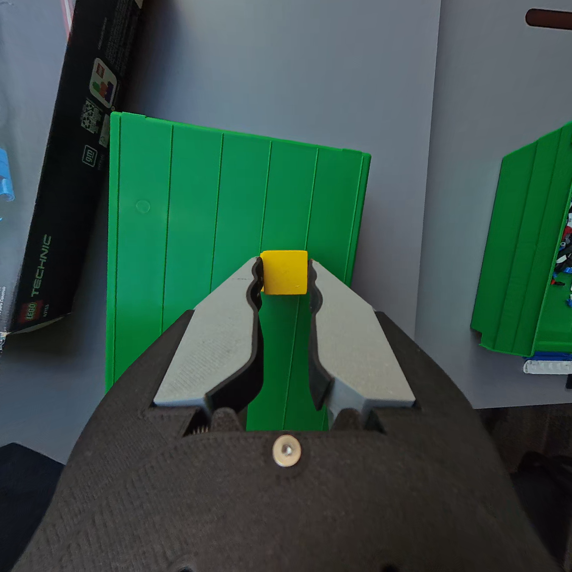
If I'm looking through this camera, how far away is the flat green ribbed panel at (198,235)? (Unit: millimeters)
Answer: Approximately 178 millimeters
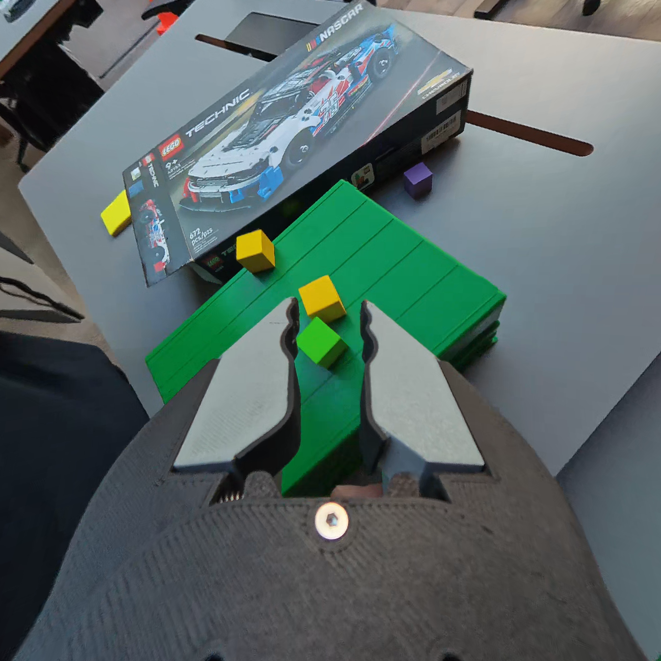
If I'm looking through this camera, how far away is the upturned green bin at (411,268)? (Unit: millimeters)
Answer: Approximately 218 millimeters
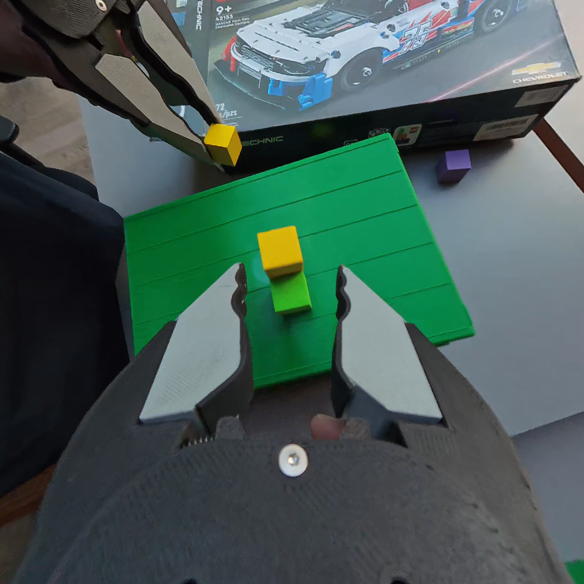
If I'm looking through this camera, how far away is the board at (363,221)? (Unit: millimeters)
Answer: Approximately 203 millimeters
